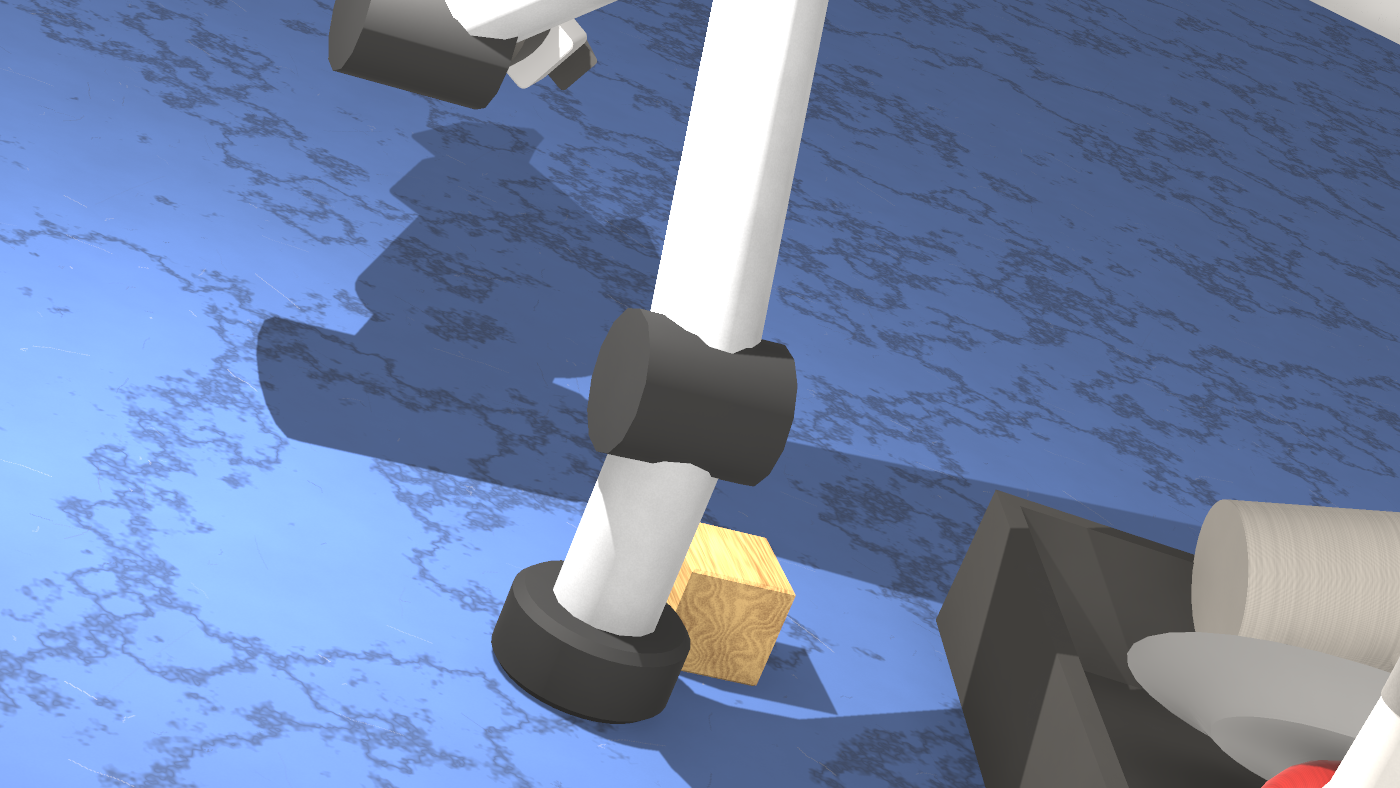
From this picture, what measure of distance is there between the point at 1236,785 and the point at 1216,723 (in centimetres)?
10.5

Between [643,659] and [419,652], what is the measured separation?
3.64 inches

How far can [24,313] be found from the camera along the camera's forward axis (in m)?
1.322

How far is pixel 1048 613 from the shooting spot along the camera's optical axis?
125.3 centimetres

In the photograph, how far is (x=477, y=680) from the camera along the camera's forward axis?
3.824 feet

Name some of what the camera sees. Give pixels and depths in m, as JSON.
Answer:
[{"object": "mug", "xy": [1301, 578], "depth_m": 1.308}]

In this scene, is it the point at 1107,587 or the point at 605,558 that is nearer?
the point at 605,558

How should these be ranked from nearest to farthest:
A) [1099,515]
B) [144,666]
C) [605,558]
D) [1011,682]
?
[144,666], [605,558], [1011,682], [1099,515]

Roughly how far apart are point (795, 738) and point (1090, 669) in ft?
0.757

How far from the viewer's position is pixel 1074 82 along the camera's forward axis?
2.623 m

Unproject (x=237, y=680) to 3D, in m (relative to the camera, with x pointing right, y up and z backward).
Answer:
(-0.178, -0.110, -1.094)

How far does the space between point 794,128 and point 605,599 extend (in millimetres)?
207

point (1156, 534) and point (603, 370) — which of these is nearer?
point (603, 370)

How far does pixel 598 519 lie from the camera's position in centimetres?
116.0

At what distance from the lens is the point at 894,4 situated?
103.83 inches

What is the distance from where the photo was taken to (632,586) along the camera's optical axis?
1161mm

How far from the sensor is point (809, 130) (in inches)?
83.74

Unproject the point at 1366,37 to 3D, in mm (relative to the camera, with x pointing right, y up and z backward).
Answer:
(816, 436, -3474)
